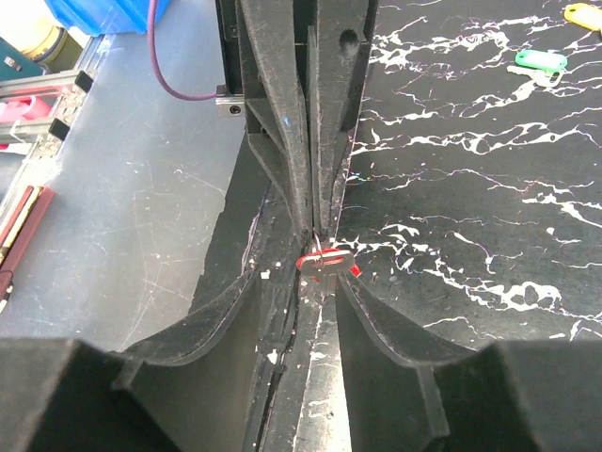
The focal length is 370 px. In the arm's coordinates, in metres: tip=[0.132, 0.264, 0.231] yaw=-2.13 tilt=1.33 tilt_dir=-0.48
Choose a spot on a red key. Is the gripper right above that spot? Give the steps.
Red key: at (324, 263)
Spot straight below the gripper: (377, 351)
Offset right in the picture ~ 0.009 m, ignoring height (the point only appears left of the landing spot because of the viewpoint)
Offset up in the picture ~ 0.009 m
Picture right, in the arm's axes = (cos(yaw), sin(yaw)) = (cos(-2.13), sin(-2.13)) = (-0.531, -0.848)
Picture up, in the arm's axes = (-sin(yaw), cos(yaw)) = (0.848, -0.531)
Move = offset right * picture right + offset up * picture up = 0.009 * (-0.531, -0.848) + 0.009 * (0.848, -0.531) = (0.003, -0.012) m
Goal = tip + move = (0.132, 0.264) + (0.003, -0.012) = (0.135, 0.252) m
Distance to move = sqrt(0.003**2 + (-0.012)**2) = 0.012 m
Lined up (within 0.02 m)? 0.012 < 0.02, so yes
